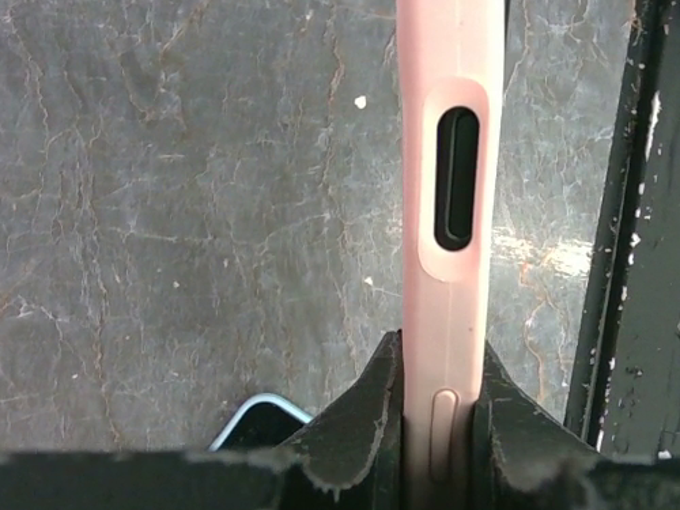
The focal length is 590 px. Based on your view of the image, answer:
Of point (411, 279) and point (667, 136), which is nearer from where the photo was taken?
point (411, 279)

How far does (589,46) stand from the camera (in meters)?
0.34

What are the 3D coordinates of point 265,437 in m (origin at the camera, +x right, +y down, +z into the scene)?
(-0.035, 0.090, 0.297)

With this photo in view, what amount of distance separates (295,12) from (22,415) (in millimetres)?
245

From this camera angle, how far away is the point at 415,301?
0.275ft

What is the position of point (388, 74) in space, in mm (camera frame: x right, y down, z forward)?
(28, -101, 331)

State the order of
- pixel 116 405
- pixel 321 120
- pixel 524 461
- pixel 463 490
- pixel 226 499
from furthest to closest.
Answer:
pixel 321 120 > pixel 116 405 > pixel 463 490 > pixel 524 461 > pixel 226 499

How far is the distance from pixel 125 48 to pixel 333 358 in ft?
0.63

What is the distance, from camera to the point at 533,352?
0.32 meters

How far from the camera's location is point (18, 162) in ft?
1.04

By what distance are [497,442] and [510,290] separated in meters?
0.26

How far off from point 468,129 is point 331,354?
0.814ft

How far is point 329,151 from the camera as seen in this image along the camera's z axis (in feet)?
1.06

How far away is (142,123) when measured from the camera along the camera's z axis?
1.056ft

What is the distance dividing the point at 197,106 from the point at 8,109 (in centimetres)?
8.8

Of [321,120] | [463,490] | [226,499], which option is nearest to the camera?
[226,499]

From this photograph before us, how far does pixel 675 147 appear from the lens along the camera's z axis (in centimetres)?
33.4

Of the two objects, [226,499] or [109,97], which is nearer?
[226,499]

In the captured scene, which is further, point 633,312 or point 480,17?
point 633,312

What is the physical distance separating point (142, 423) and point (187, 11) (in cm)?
21.3

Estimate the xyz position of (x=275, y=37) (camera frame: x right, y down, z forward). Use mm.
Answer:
(-33, -117, 331)

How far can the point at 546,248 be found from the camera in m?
0.33

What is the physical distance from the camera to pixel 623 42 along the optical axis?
1.120 ft
